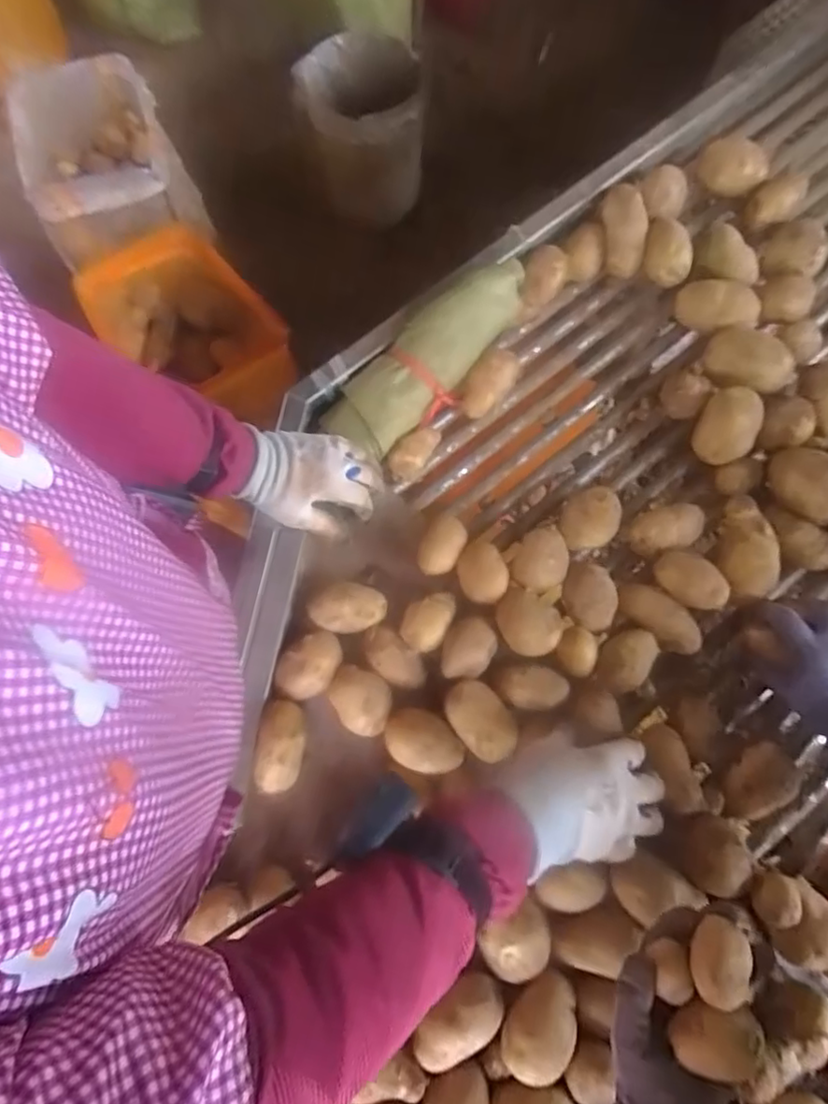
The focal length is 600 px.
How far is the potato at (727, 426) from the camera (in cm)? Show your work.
Opposite edges: (726, 387), (726, 464)
Physical size ≈ 8.3 cm
Size in the image = 464 - 387 = 77 px
Depth = focal length · physical size / size in the image = 600 · 8.3 / 77 = 64.7 cm
